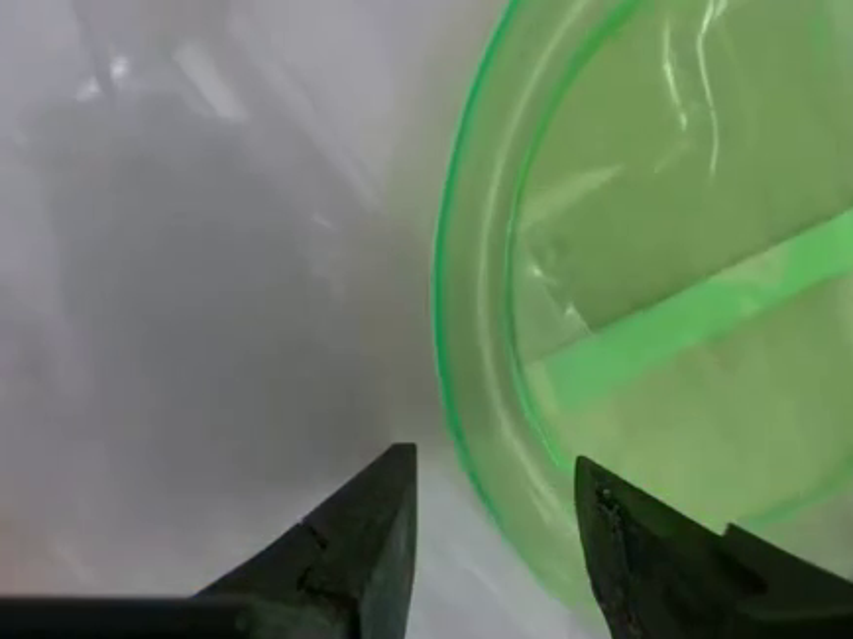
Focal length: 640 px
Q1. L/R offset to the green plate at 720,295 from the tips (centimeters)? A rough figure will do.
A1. Right by 5 cm.

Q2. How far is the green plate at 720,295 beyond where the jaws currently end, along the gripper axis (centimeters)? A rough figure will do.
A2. 4 cm.

